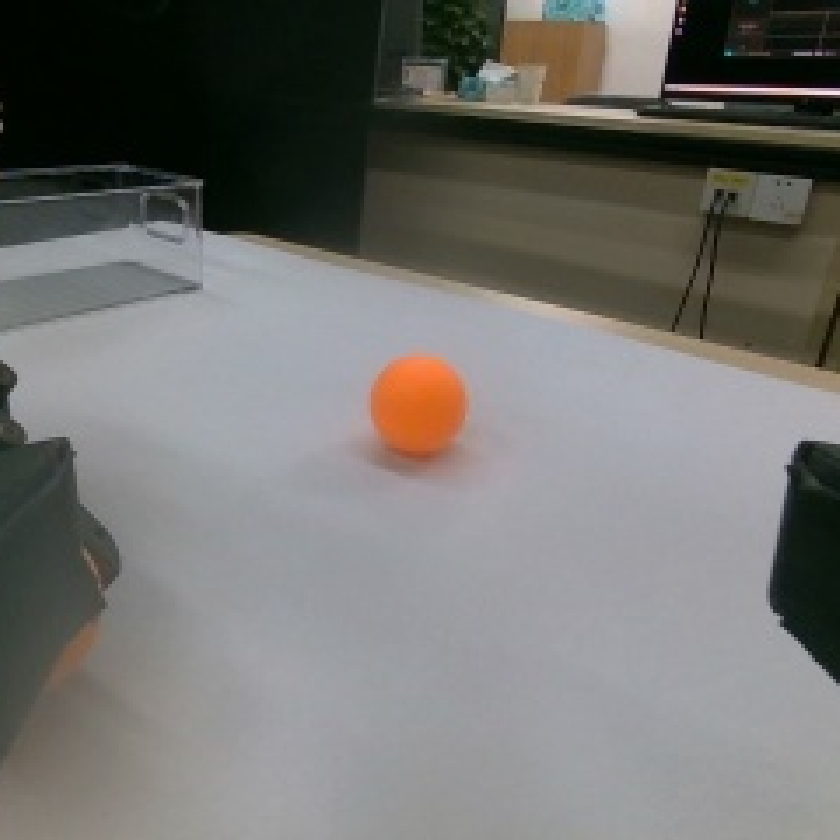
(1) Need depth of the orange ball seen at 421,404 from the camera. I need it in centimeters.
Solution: 29.6 centimeters
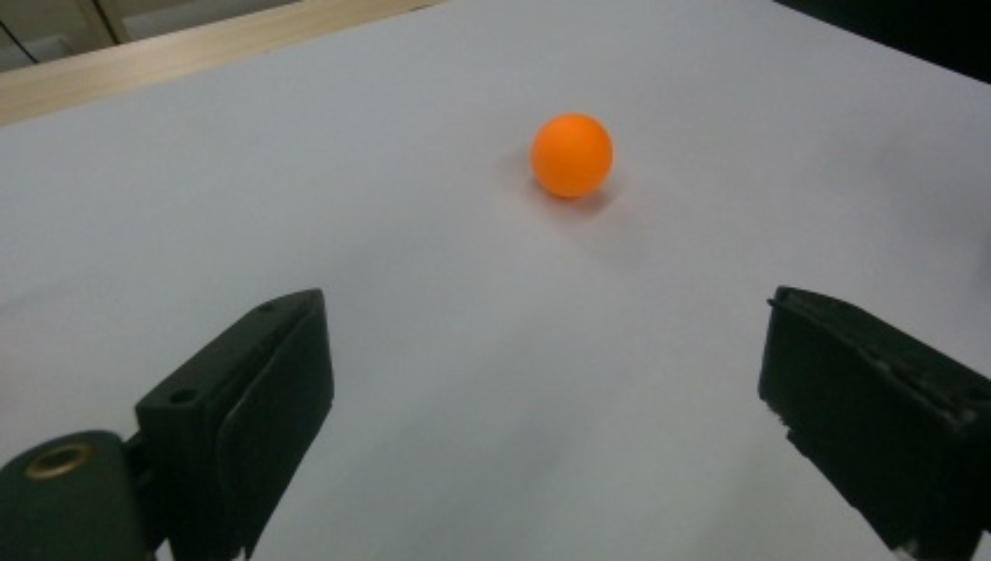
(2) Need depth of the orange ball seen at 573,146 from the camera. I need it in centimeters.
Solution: 23.3 centimeters
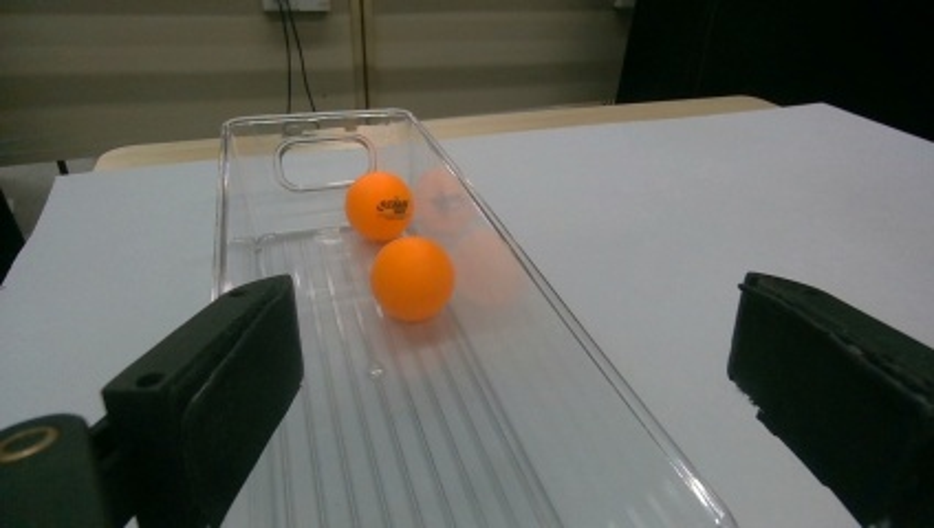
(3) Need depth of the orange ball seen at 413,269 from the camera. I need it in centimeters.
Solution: 21.5 centimeters
